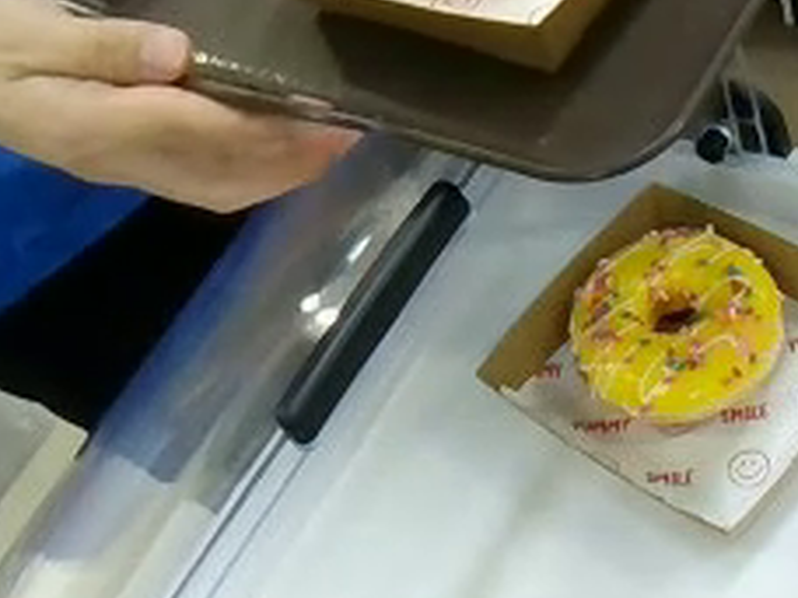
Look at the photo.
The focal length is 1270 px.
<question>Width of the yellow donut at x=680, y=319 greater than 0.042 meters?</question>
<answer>yes</answer>
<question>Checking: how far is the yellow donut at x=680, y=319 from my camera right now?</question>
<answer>0.546 meters</answer>
